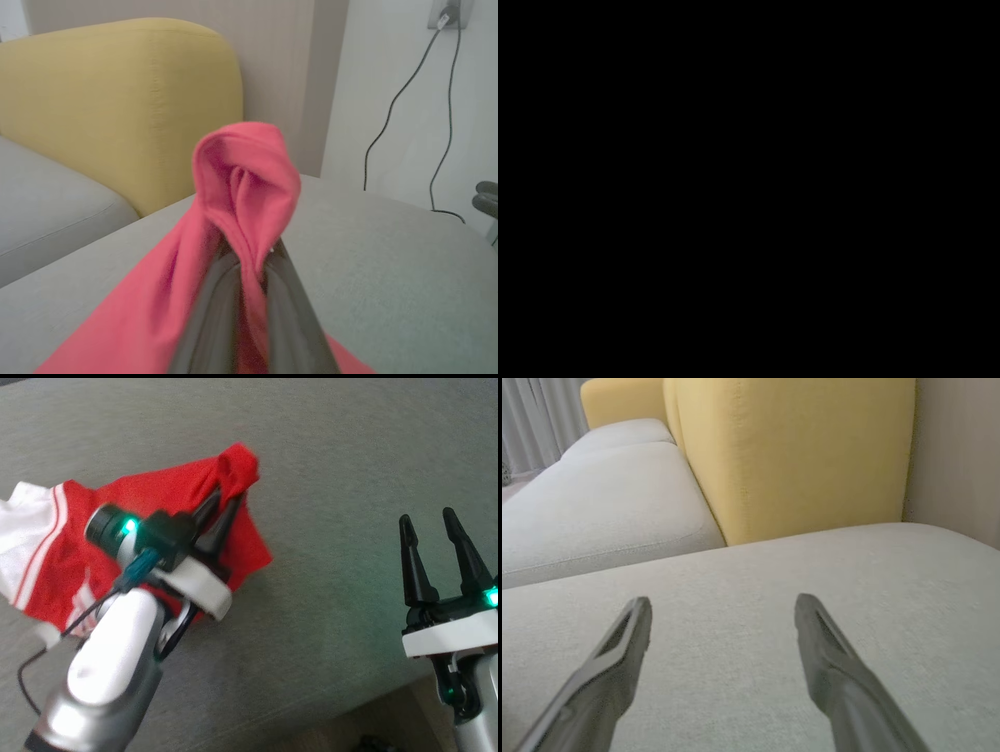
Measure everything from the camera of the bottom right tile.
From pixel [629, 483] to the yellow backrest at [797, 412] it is 495 mm.
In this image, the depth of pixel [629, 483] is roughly 859 mm.
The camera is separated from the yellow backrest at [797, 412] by 523 mm.
